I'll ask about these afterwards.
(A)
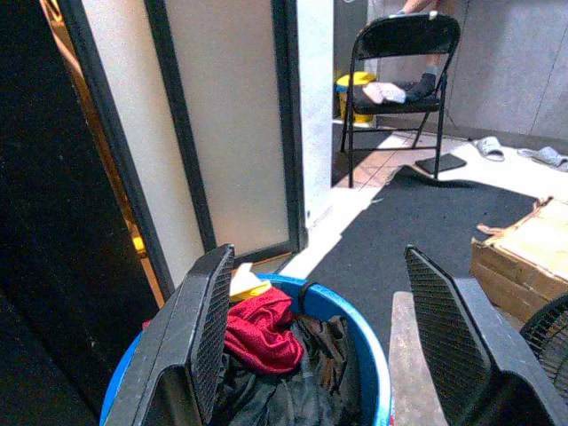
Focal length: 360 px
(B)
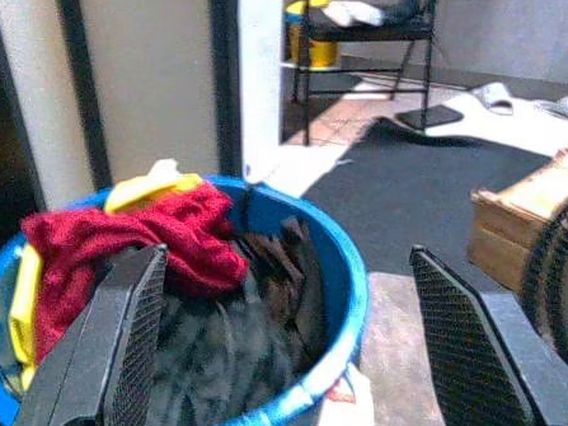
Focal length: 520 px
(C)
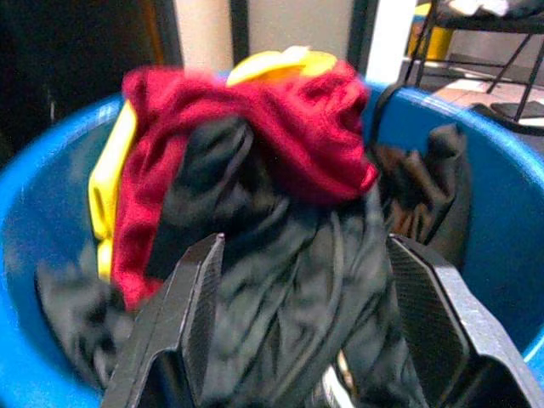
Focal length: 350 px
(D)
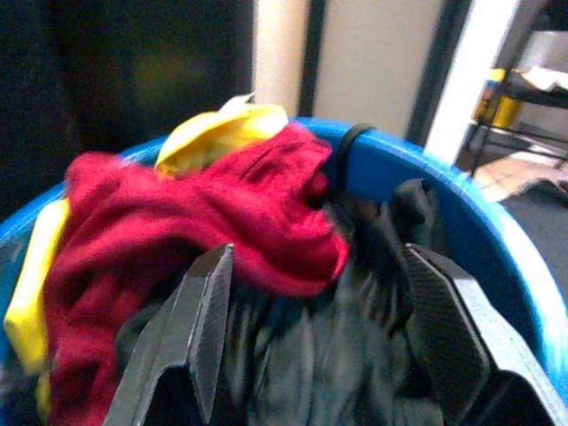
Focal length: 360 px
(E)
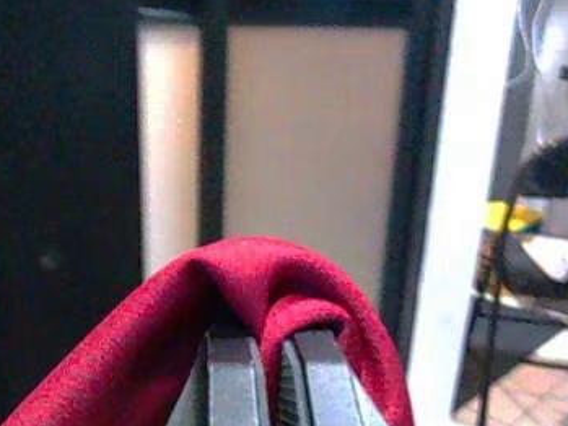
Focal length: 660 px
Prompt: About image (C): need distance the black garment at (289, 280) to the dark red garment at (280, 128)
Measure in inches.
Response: 4.3 inches.

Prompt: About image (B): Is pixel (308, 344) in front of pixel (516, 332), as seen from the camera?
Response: Nope.

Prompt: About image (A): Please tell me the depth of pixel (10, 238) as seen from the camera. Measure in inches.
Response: 13.3 inches.

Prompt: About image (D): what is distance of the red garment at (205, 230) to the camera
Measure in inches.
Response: 6.8 inches.

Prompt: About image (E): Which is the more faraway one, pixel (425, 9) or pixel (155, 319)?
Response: Pixel (425, 9).

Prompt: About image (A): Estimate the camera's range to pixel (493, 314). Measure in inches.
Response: 3.0 inches.

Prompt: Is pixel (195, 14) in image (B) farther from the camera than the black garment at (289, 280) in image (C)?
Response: Yep.

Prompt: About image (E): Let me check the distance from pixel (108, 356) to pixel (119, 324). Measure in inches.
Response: 0.2 inches.

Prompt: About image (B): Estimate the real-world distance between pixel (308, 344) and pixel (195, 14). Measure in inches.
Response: 31.6 inches.

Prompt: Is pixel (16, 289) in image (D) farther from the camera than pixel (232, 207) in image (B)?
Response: Nope.

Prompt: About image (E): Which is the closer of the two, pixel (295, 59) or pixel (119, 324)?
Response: Pixel (119, 324).

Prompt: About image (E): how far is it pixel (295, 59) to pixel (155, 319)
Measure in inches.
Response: 34.3 inches.

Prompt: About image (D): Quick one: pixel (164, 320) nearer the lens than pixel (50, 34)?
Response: Yep.

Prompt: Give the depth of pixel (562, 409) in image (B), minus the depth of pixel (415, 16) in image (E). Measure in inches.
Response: -35.9 inches.

